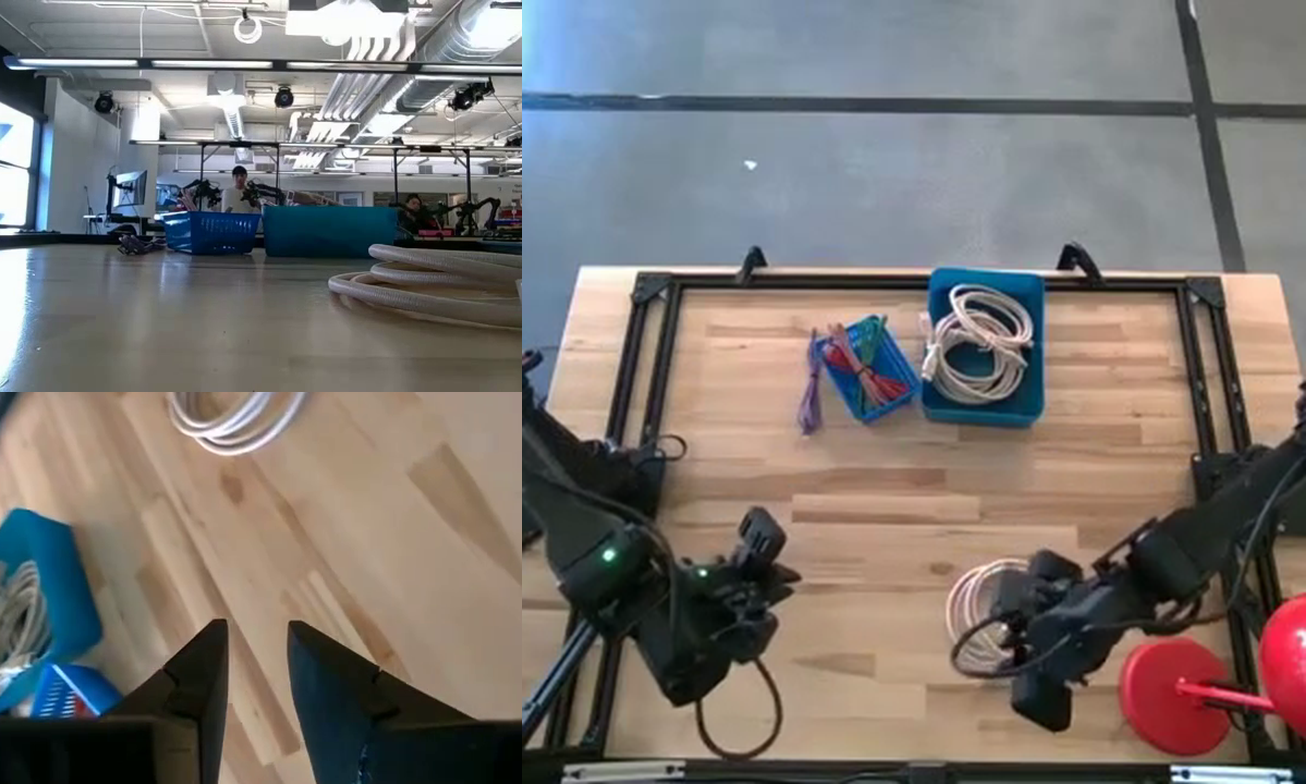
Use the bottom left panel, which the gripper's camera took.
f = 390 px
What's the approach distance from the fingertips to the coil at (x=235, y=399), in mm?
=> around 306 millimetres
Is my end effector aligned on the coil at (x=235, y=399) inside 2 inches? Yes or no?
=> no
